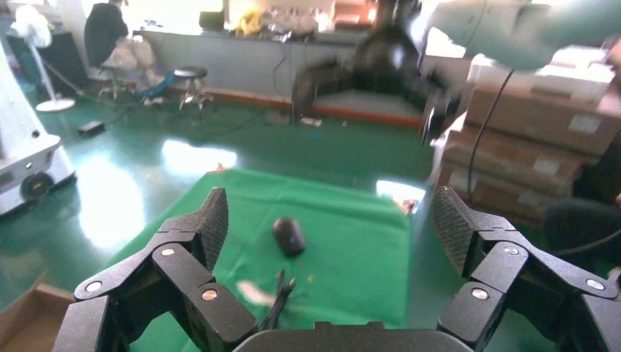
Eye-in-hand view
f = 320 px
How long is the mouse in reality (cm)? Answer in a sentence. -> It measures roughly 9.6cm.
The white label near (585, 124) or the mouse, which one's closer? Answer in a sentence. -> The mouse is in front.
Planning a pinch grasp on the mouse: how wide is it (cm)? Answer in a sentence. -> I'd estimate 5.9cm.
